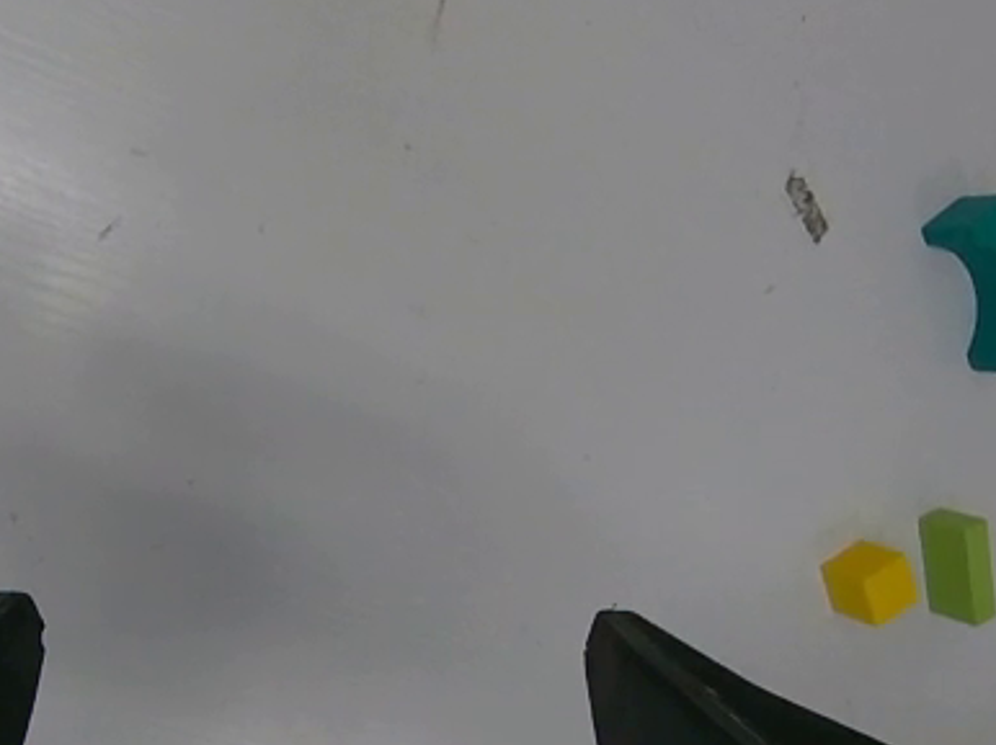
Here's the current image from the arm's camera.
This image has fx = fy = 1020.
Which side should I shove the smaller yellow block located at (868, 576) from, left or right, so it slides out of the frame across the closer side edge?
left

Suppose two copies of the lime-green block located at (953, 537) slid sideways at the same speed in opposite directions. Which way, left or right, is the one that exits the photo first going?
right

